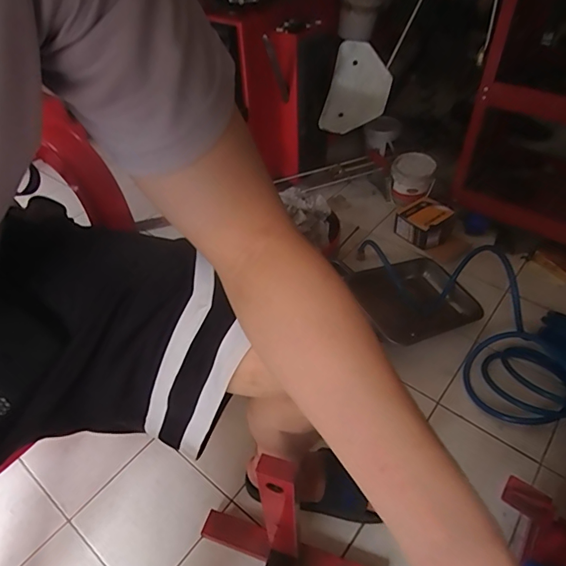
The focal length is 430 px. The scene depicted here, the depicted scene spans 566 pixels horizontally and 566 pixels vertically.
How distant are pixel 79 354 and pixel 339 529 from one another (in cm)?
54.7

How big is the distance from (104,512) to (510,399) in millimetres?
765

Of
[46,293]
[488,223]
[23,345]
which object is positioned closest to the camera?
[23,345]

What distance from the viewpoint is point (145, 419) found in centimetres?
43.7

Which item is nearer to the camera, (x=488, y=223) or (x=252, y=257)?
(x=252, y=257)

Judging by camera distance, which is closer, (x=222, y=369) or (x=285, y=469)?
(x=222, y=369)

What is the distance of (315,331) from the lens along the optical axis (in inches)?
11.61

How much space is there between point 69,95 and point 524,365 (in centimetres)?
95.2

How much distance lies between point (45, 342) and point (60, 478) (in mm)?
541

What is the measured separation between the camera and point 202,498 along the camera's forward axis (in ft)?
2.499

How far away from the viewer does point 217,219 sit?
284 millimetres

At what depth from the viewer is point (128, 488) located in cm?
78.0

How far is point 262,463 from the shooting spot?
42.9 cm

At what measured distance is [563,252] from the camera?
1059mm

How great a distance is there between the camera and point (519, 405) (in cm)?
80.6

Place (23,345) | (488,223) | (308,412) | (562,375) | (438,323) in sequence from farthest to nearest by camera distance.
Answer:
(488,223), (438,323), (562,375), (23,345), (308,412)

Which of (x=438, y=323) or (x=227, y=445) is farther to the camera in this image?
(x=438, y=323)

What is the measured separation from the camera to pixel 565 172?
1175mm

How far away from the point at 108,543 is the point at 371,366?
0.669 metres

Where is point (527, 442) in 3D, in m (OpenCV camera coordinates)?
(0.454, 0.297, 0.804)

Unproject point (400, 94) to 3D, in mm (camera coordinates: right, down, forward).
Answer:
(393, -631, 1447)

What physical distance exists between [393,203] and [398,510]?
1140 millimetres

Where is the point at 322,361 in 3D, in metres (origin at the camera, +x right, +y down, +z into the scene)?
(0.026, 0.053, 0.290)
